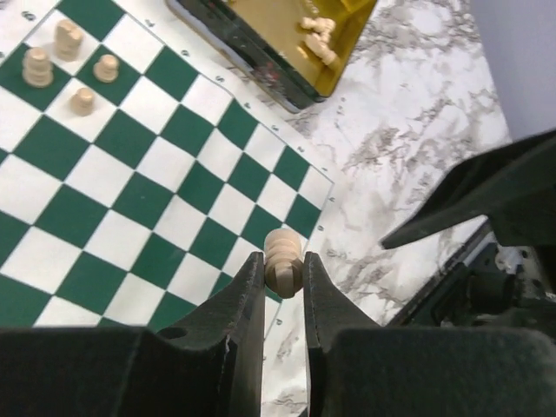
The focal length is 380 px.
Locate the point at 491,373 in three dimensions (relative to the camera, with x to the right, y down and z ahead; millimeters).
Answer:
(18, 14, 30)

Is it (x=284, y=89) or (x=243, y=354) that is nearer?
(x=243, y=354)

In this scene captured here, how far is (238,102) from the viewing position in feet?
1.223

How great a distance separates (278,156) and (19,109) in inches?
8.59

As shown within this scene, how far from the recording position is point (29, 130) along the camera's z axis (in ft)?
0.931

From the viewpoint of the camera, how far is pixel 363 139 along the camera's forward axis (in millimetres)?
465

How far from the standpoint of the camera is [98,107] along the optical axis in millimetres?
309

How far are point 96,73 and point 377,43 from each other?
35.0 centimetres

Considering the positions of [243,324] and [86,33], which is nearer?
[243,324]

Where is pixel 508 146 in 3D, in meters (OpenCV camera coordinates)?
(0.124, -0.033, 0.193)

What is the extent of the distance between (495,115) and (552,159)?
0.572 metres

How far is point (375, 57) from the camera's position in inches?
19.20

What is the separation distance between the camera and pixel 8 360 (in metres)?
0.034

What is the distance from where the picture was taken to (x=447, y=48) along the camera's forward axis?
57.9cm

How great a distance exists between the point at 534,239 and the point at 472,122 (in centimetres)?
46.3

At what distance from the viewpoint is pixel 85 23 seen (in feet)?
1.011

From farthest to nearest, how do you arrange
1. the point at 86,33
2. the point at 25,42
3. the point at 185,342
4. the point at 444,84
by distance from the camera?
the point at 444,84, the point at 86,33, the point at 25,42, the point at 185,342
